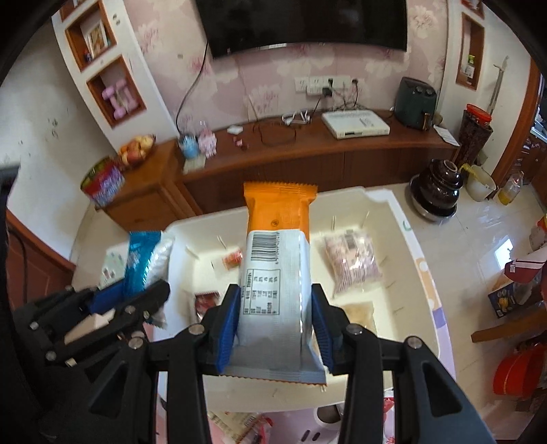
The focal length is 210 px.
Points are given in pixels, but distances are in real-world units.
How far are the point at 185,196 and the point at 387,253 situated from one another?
3.373 feet

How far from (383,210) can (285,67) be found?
103.4cm

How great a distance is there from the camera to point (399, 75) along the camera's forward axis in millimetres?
825

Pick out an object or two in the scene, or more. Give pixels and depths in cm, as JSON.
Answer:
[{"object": "pale packet", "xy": [359, 310], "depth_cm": 23.1}, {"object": "pink patterned packet", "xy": [351, 262], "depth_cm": 25.1}, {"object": "blue packet", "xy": [141, 262], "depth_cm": 13.3}, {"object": "wooden TV cabinet", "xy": [308, 160], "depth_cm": 94.0}, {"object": "dark jar", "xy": [437, 188], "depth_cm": 84.1}]

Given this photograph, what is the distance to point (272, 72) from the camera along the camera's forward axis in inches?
33.62

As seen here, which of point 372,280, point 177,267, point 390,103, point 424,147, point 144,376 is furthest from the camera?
point 390,103

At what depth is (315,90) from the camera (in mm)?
954

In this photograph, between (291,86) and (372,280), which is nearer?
(372,280)

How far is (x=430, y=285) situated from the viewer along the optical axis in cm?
24.6

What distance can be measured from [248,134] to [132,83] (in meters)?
0.731

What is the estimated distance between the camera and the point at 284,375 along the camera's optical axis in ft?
0.255

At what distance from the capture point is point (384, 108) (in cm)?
104.2

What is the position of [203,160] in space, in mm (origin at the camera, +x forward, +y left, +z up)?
(971, 358, 379)

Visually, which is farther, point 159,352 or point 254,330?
point 254,330

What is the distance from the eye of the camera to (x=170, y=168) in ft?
2.956

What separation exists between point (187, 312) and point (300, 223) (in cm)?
23.8

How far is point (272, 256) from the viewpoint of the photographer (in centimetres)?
10.4

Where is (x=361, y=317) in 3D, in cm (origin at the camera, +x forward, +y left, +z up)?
(22.4, -10.5, -10.0)
